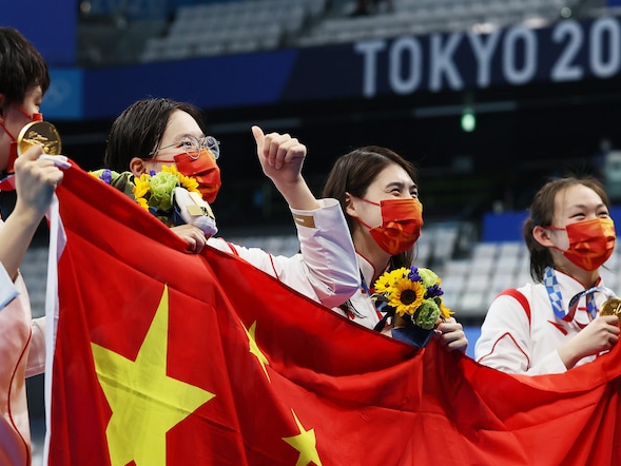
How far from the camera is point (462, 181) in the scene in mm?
26777

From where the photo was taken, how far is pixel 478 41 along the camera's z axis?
27155mm

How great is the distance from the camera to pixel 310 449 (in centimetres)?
591

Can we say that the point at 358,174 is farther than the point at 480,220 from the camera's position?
No

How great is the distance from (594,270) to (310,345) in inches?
82.7

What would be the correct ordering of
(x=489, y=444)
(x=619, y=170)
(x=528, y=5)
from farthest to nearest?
(x=528, y=5)
(x=619, y=170)
(x=489, y=444)

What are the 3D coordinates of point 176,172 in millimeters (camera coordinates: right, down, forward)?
(-339, -154, 6097)

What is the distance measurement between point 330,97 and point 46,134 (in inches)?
967

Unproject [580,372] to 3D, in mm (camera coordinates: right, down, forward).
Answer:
(809, 419, 7228)

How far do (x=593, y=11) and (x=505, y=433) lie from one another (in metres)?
21.3

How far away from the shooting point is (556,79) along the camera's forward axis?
26.2 m

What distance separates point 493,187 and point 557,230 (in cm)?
1776

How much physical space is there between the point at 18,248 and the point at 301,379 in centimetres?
165

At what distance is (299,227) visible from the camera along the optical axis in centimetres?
655

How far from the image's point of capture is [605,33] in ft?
83.9

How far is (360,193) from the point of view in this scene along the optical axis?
24.4 ft

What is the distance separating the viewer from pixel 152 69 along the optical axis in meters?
30.9

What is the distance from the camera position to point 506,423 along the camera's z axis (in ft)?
22.8

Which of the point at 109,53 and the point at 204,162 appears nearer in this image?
the point at 204,162

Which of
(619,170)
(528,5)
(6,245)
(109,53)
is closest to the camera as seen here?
(6,245)

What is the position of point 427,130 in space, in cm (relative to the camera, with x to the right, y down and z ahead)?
(167, -147, 3440)

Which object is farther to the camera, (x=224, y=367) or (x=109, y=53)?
(x=109, y=53)

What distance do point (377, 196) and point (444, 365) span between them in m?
0.76
